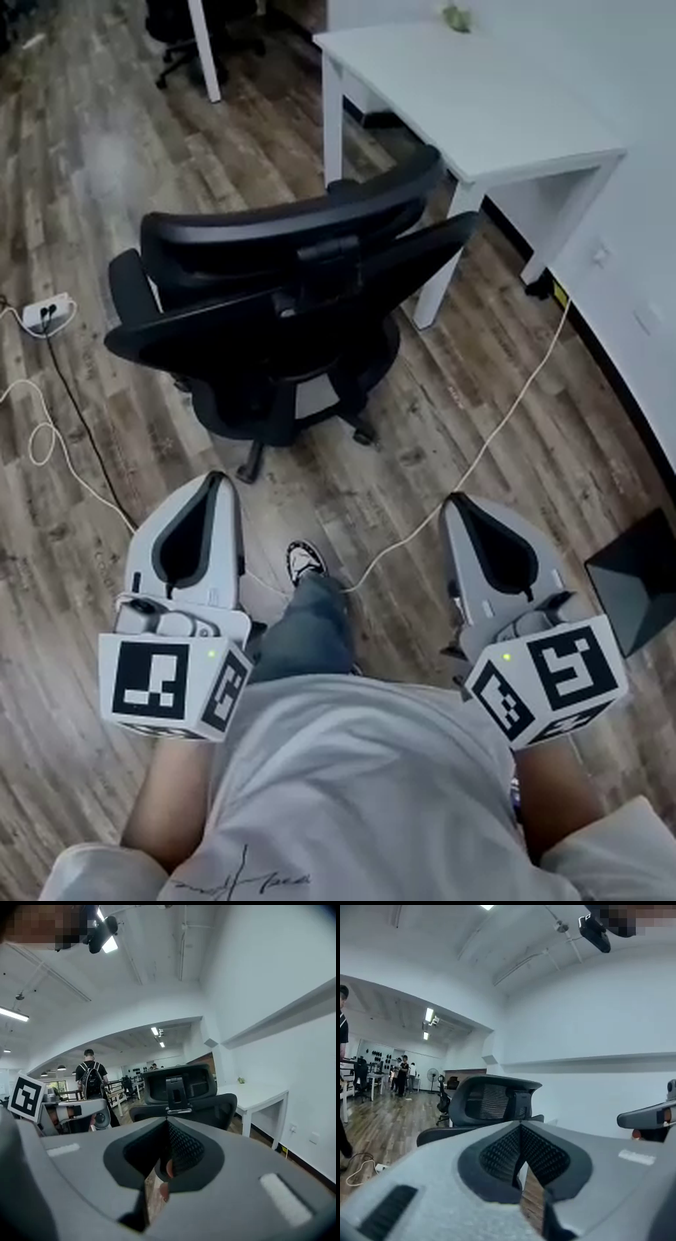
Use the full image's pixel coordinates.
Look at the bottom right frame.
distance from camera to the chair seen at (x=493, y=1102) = 12.9 in.
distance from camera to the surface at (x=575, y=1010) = 43.1 in.
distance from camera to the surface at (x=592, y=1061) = 40.5 in.
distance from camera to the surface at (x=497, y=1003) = 83.0 in.
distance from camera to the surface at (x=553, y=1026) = 51.6 in.
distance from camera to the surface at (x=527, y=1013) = 67.3 in.
